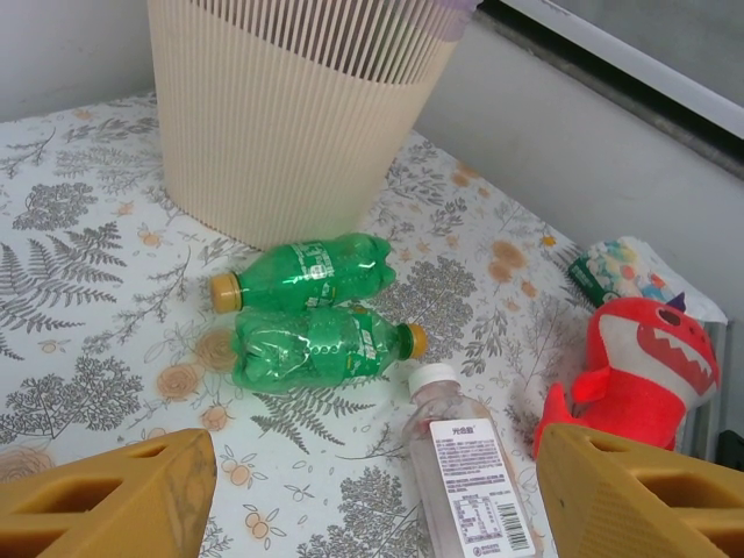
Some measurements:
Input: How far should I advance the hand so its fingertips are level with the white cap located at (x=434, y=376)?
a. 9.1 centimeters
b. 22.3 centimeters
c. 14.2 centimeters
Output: b.
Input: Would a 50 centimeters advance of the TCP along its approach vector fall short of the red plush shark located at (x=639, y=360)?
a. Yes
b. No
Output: b.
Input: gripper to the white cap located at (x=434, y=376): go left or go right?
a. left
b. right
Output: b.
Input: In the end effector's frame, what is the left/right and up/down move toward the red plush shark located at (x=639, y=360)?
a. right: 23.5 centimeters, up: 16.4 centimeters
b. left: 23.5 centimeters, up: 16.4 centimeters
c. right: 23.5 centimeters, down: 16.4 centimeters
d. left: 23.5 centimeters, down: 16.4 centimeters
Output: c.
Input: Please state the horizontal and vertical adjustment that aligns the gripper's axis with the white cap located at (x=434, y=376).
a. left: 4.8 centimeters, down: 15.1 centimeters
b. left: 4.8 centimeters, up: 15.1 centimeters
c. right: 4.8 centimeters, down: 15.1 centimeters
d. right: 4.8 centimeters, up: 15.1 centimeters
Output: c.
